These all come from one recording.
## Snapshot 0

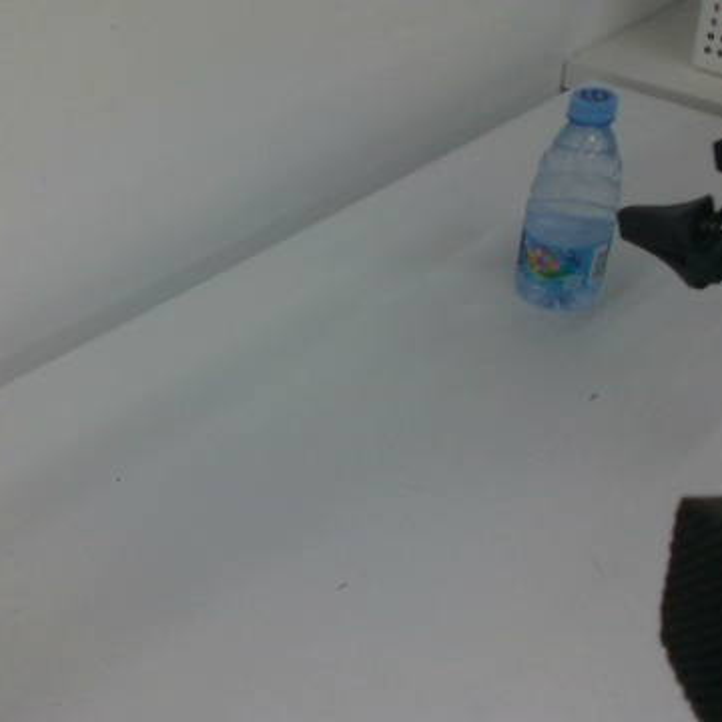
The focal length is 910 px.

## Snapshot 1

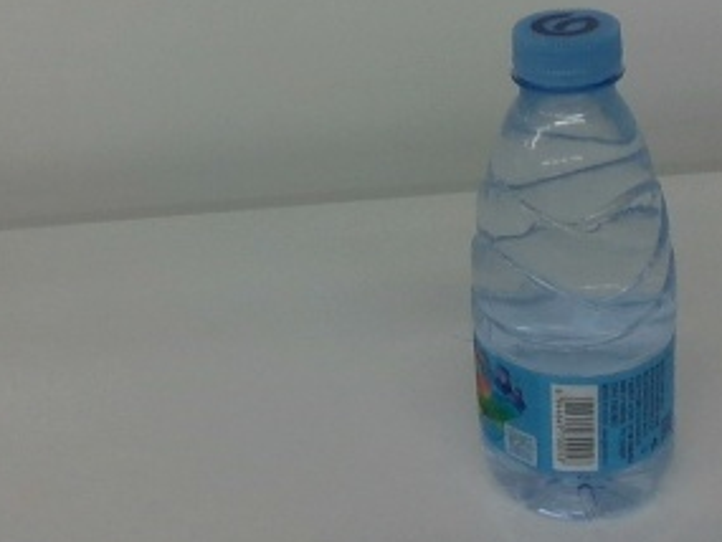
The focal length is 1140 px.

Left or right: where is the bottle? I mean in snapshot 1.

right

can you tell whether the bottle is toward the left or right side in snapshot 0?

right

